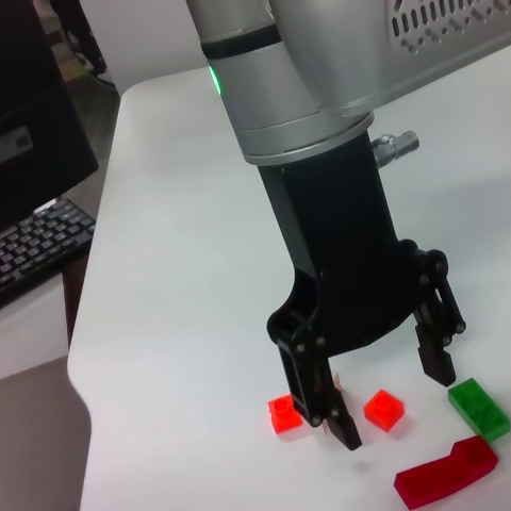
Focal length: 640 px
would the small red block be more than 0.04 meters across -> no
